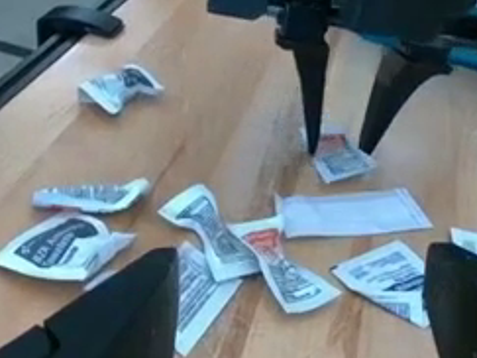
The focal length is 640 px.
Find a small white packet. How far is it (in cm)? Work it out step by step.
Pixel: (67, 246)
Opposite edges: (4, 246), (126, 246)
Apparent size = 126 - 4 = 122 px
Real size ≈ 5.5 cm
Distance = focal length × real size / apparent size = 640 × 5.5 / 122 = 28.9 cm
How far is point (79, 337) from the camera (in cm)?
7.1
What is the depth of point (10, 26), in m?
2.091
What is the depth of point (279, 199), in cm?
35.3
